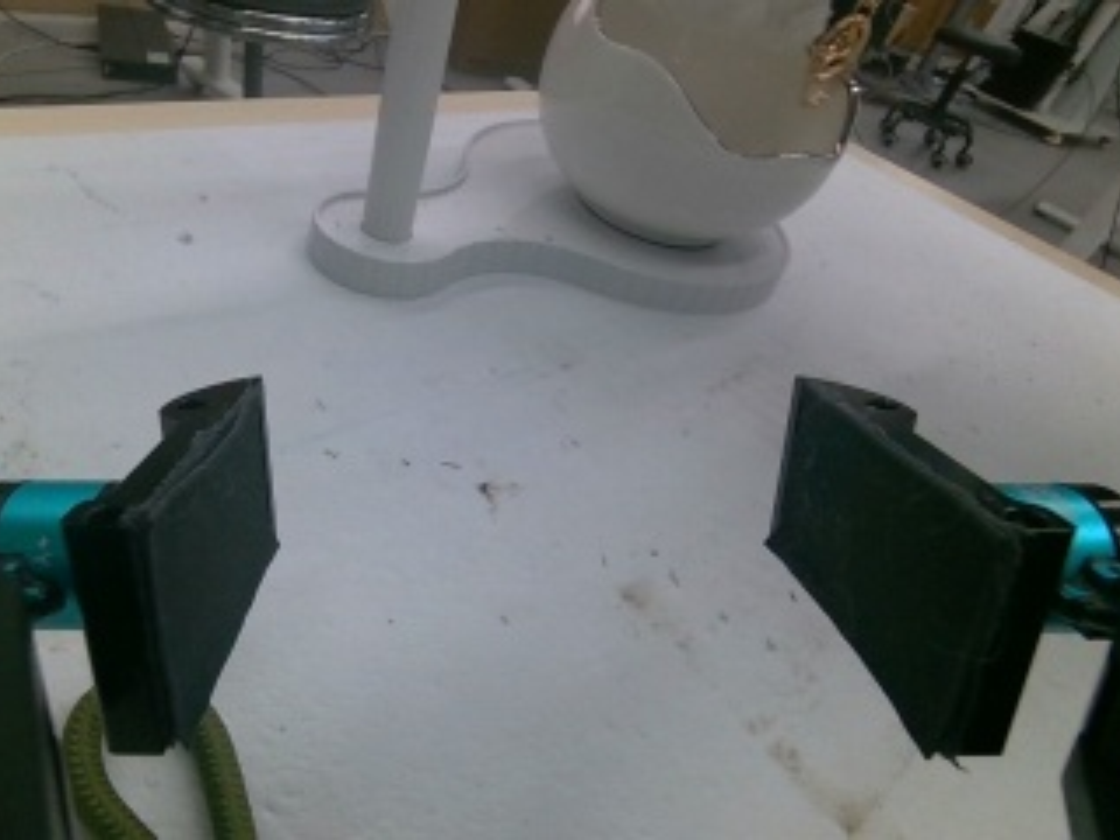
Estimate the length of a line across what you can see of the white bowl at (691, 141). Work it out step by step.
Real span ≈ 13.5 cm
Edges: (544, 122), (852, 122)
Span in the image = 852 − 544 = 308 px
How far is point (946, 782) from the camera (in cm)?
18.5
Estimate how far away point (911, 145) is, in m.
3.26
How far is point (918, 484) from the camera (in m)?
0.08
